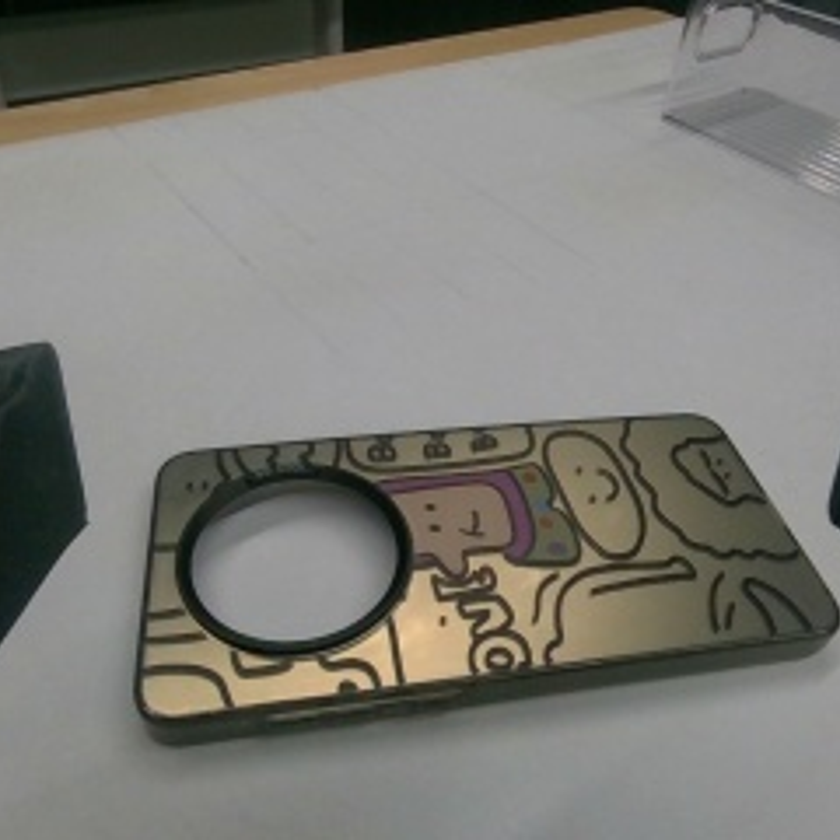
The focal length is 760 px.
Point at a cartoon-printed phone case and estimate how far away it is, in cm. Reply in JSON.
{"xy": [603, 565], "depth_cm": 19.0}
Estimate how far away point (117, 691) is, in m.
0.169
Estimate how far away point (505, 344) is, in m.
0.274
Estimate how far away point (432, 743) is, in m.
0.165
